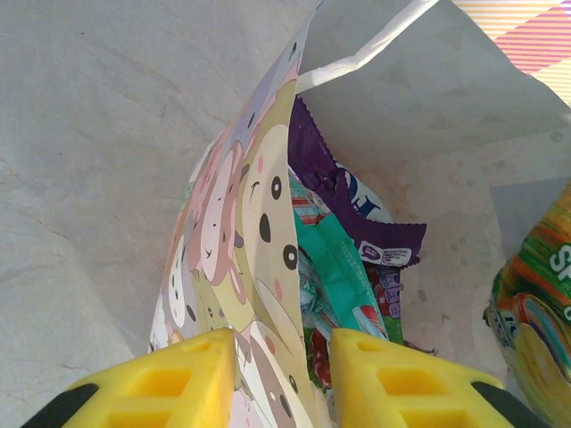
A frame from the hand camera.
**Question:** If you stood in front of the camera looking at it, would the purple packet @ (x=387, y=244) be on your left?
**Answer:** Yes

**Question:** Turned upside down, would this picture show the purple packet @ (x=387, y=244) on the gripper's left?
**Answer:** Yes

